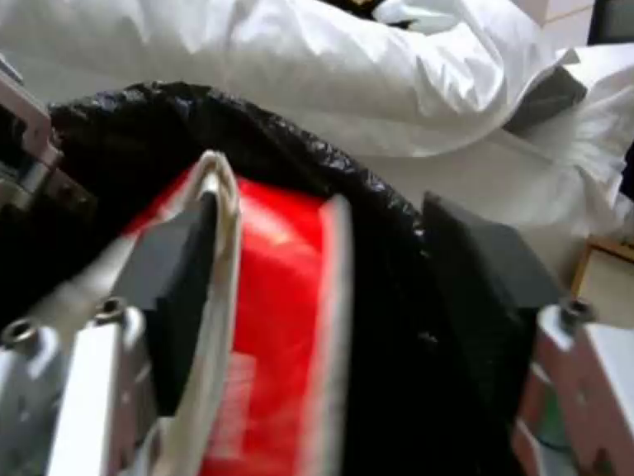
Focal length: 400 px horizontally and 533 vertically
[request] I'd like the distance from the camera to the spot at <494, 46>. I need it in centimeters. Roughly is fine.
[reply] 67 centimeters
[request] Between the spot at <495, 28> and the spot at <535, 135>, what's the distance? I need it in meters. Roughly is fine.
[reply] 0.24 meters
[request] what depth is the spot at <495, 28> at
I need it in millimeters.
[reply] 694 millimeters
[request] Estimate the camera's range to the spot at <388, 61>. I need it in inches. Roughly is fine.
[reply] 20 inches
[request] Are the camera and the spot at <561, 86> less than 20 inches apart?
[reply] no
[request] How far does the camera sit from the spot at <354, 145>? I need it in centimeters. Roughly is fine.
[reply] 52 centimeters
